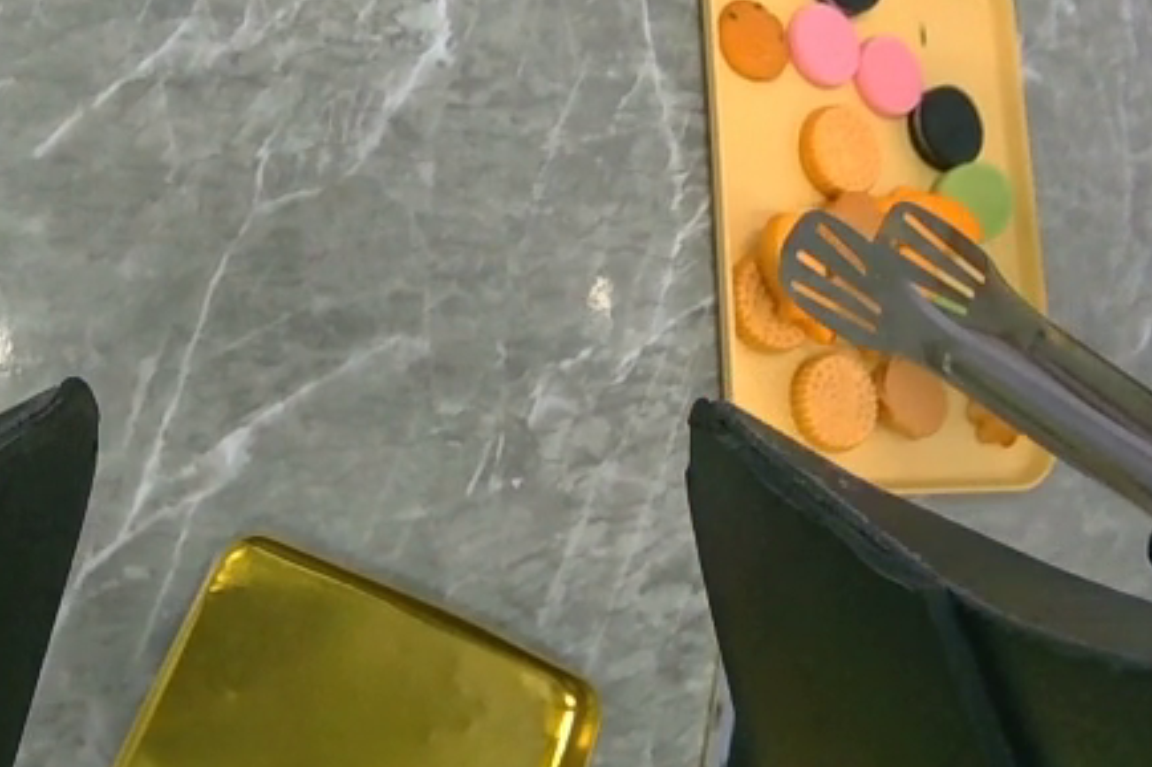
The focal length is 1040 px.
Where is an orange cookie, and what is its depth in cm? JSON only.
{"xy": [747, 33], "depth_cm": 51.8}
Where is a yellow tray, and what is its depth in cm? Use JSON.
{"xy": [948, 6], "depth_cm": 59.1}
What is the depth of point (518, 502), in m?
0.437
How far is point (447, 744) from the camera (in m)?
0.406
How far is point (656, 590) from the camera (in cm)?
45.8
